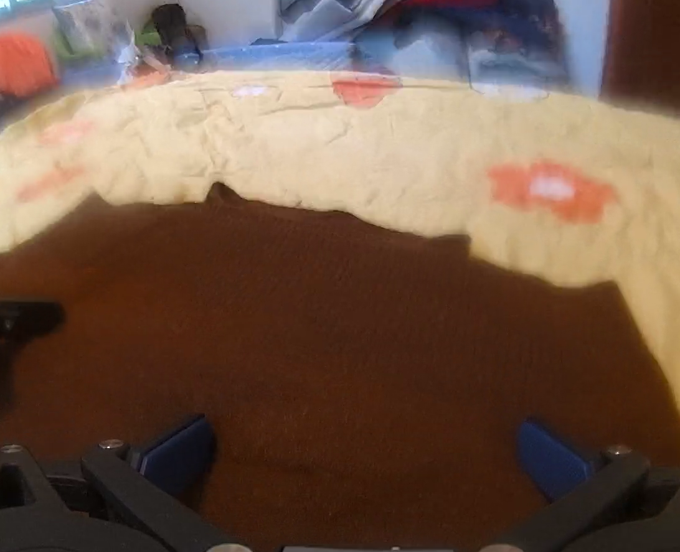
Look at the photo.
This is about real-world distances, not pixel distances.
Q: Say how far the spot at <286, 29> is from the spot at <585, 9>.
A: Approx. 58.2 inches.
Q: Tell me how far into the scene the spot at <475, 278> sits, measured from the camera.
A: Approx. 8.3 inches.
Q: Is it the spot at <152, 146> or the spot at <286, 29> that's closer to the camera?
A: The spot at <152, 146>.
